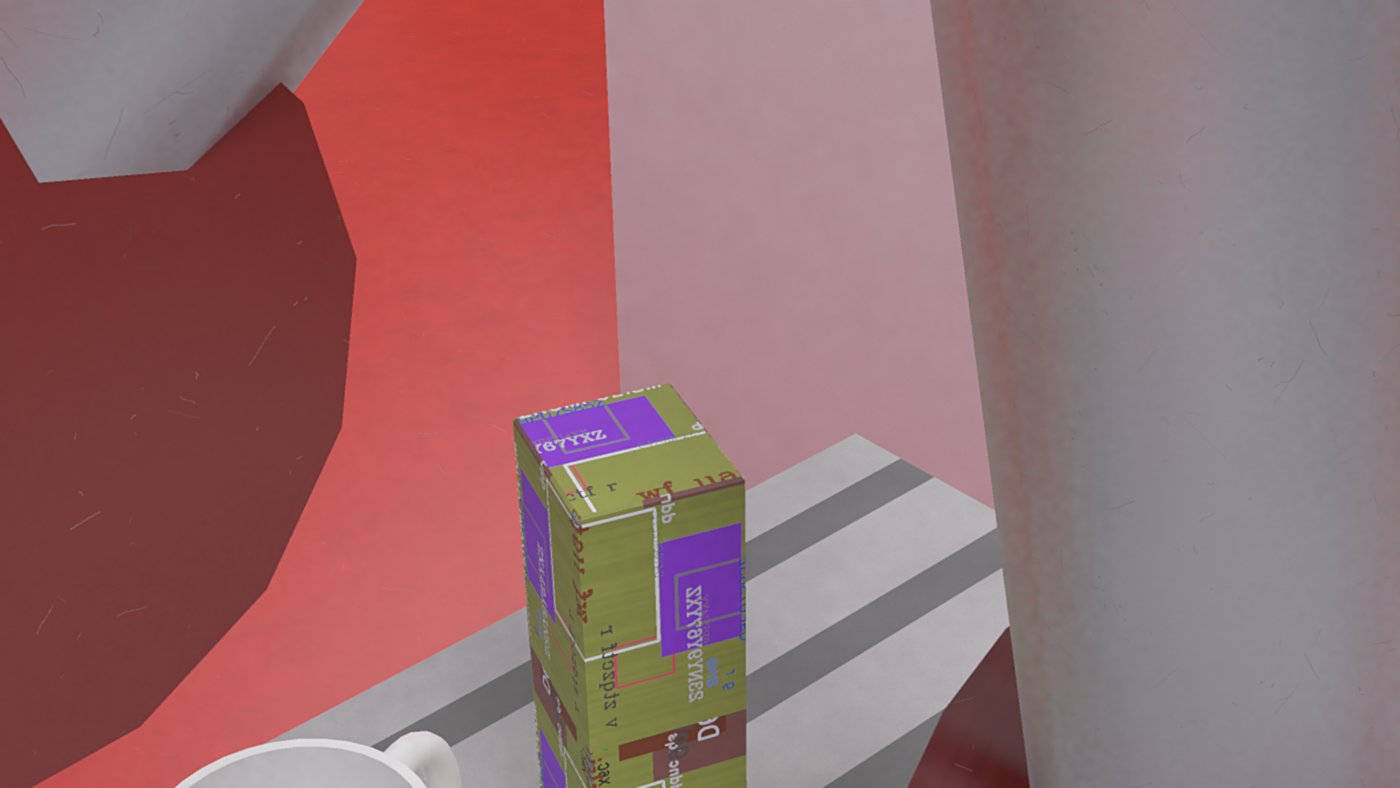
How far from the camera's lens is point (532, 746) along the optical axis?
0.676 m

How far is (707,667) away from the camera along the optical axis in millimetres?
496

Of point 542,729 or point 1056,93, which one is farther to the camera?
point 542,729

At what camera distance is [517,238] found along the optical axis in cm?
277.4

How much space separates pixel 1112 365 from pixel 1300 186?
0.128 feet

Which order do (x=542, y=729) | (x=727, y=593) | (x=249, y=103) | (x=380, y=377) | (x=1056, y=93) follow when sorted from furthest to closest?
(x=380, y=377)
(x=542, y=729)
(x=727, y=593)
(x=1056, y=93)
(x=249, y=103)

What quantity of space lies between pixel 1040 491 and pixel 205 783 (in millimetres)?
297

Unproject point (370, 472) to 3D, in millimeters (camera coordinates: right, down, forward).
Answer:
(-367, 87, 2296)

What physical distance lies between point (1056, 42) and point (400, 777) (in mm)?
338

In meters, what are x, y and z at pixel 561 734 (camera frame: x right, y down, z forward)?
(-0.035, 0.086, 0.520)

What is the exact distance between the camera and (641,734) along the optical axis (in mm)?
498

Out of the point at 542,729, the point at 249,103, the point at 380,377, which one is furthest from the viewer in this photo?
the point at 380,377

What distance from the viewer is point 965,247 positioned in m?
0.307

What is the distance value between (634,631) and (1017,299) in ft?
0.689

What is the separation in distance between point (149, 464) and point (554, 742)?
0.307 m

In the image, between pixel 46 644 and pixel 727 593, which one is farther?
pixel 727 593

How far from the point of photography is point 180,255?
22.7cm

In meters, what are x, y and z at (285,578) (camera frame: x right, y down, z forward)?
(-0.428, 0.191, 2.130)

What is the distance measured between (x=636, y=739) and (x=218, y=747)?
1495mm

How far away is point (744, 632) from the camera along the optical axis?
495mm

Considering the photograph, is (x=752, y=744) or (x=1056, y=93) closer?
(x=1056, y=93)

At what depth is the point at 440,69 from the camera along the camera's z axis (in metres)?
3.276

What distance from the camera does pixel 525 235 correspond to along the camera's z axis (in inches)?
109.49
